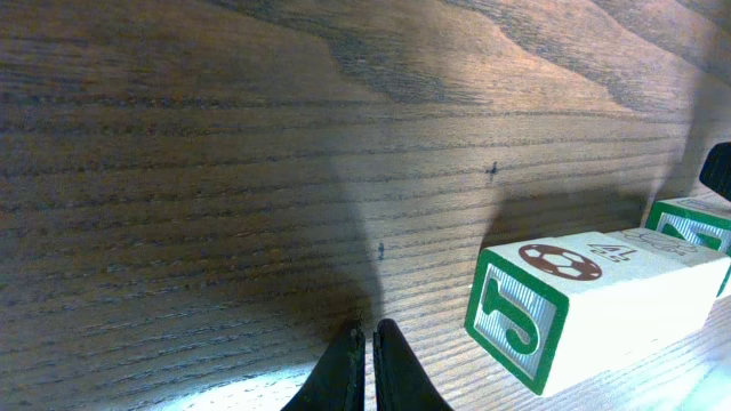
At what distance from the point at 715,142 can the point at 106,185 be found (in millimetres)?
220

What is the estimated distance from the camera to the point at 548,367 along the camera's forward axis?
0.087 m

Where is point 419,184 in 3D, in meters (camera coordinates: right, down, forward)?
(0.013, -0.005, 0.091)

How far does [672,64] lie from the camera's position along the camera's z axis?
126 millimetres

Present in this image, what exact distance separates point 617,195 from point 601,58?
5.3 cm

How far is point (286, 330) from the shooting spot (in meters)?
0.086

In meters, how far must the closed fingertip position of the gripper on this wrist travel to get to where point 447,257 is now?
0.031

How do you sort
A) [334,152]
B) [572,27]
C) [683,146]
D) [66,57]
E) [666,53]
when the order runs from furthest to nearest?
1. [683,146]
2. [666,53]
3. [572,27]
4. [334,152]
5. [66,57]

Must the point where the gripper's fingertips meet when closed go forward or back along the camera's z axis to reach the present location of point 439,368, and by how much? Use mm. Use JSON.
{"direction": "forward", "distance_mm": 22}

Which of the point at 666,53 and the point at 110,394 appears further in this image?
the point at 666,53

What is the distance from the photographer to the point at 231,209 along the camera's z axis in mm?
71

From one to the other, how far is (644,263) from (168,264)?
12.3 centimetres

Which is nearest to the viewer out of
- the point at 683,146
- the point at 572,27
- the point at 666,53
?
the point at 572,27

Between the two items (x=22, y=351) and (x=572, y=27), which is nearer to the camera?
(x=22, y=351)

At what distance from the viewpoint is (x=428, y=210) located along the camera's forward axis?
9.5 centimetres

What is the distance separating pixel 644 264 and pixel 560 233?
26mm

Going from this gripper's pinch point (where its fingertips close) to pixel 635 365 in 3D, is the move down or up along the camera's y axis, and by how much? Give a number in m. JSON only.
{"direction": "down", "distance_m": 0.053}

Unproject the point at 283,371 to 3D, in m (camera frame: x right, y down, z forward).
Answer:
(-0.020, 0.040, 0.089)

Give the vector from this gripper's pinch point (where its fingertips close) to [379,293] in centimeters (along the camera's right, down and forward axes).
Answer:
(0.4, -1.1, 0.1)

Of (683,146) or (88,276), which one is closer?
(88,276)

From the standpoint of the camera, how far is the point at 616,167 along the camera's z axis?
130mm

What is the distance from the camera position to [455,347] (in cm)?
11.8

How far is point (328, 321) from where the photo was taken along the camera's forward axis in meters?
0.091

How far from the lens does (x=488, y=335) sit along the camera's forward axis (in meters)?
0.105

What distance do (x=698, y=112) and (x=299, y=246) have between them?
166 millimetres

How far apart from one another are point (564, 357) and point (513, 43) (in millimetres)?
78

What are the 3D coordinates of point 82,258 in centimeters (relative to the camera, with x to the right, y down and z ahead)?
(-4.8, 0.9, 6.2)
